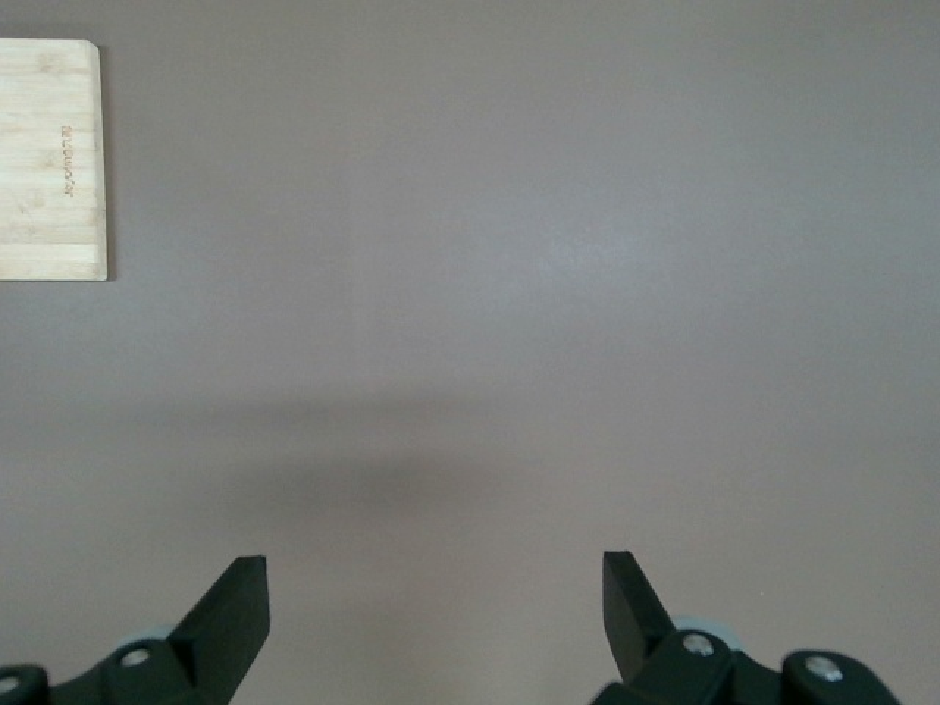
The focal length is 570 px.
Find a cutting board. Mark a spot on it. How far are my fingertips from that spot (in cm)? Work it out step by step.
Where the fingertips would meet: at (436, 561), depth ≈ 16.4 cm
Cutting board: at (53, 238), depth ≈ 58.4 cm
Ahead = object depth - fingertip depth = 58.4 - 16.4 = 42.0 cm
Right of the fingertips ≈ -42.5 cm
Down from the fingertips ≈ -18.0 cm
Distance = sqrt(ahead^2 + right^2 + down^2) = sqrt(42.0^2 + (-42.5)^2 + (-18.0)^2) = 62.4 cm
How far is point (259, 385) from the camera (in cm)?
61.0
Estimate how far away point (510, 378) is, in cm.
60.5
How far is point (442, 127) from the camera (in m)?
0.585
